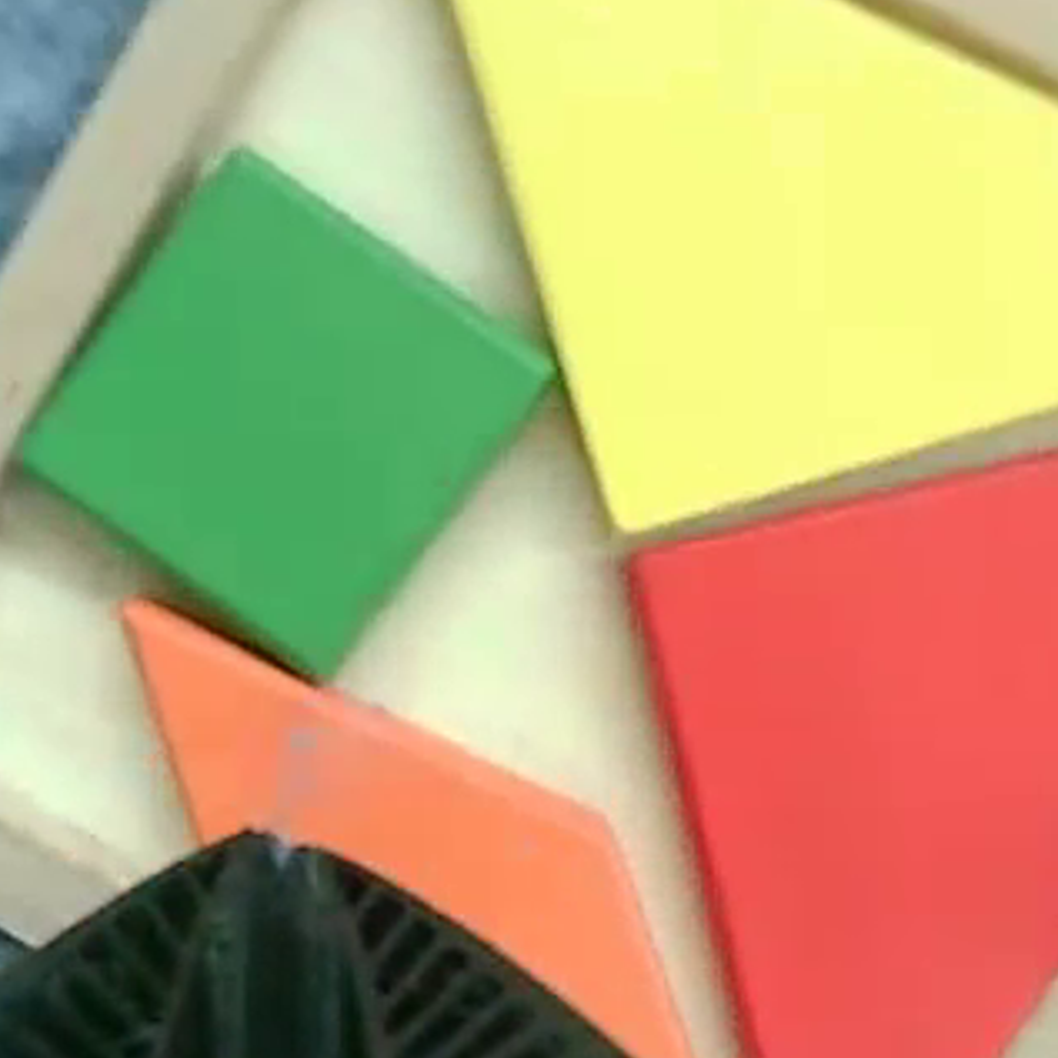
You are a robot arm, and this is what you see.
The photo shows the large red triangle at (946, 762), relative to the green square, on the right.
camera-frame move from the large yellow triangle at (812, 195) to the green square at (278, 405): 1.8 in left, 0.7 in down and 0.2 in forward
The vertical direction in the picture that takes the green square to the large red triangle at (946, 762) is down.
